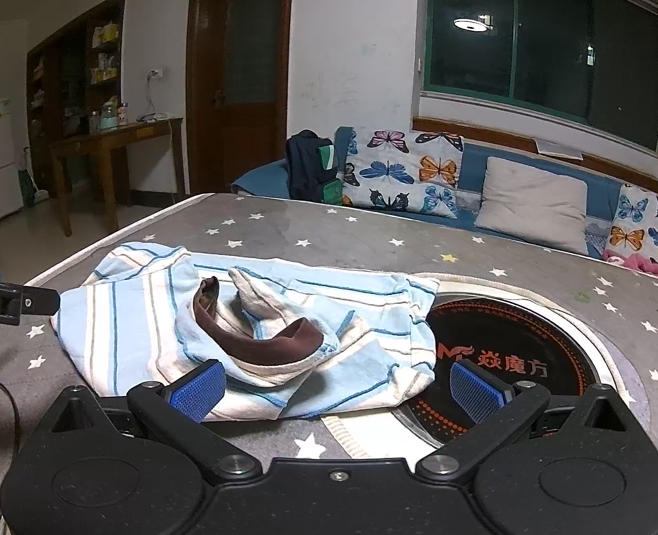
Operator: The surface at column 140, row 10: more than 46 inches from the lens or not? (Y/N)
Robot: Y
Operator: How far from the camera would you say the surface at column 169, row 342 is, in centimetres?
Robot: 28.4
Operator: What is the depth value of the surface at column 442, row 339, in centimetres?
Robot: 33.0
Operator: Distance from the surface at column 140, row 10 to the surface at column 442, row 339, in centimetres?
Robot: 337.5
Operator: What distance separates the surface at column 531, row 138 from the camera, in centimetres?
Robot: 179.5
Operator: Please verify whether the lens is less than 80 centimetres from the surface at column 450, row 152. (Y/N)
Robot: N
